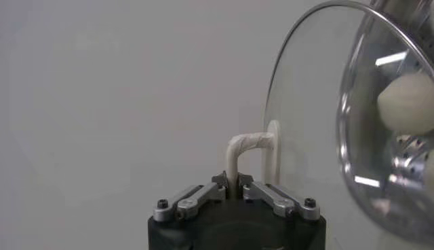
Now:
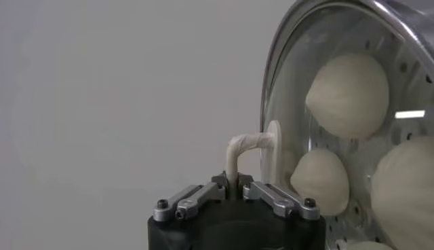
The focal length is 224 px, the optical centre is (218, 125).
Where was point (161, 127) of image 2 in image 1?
[232, 66]
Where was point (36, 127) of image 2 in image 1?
[124, 46]
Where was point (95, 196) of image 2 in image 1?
[161, 118]
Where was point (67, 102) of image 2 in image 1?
[153, 28]
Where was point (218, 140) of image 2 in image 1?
[283, 90]
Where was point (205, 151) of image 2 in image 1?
[268, 97]
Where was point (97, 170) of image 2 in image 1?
[167, 95]
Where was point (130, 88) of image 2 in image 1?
[212, 25]
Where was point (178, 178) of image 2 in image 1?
[237, 117]
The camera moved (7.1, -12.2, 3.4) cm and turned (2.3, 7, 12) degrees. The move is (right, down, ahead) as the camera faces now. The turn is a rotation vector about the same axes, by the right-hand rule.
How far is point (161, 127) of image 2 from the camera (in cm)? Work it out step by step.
Same point in image 1: (232, 66)
Lens distortion: small
Corrected for the turn = (232, 66) rotated by (-2.3, -7, -12) degrees = (193, 77)
Disparity in y = 77 - 127 = -50 px
Pixels from centre = 77 - 125 = -48 px
Depth = (focal length * move down - pixels from centre * move ahead) / disparity = (224 * (-12.2) - (-48) * 3.4) / (-50) = (-2732.8 - (-163.2)) / (-50) = -2569.6 / (-50) = 51.4 cm
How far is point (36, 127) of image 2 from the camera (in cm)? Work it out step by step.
Same point in image 1: (124, 46)
Lens distortion: small
Corrected for the turn = (124, 46) rotated by (-2.3, -7, -12) degrees = (77, 76)
Disparity in y = 76 - 127 = -51 px
Pixels from centre = 76 - 125 = -49 px
Depth = (focal length * move down - pixels from centre * move ahead) / disparity = (224 * (-12.2) - (-49) * 3.4) / (-51) = (-2732.8 - (-166.6)) / (-51) = -2566.2 / (-51) = 50.3 cm
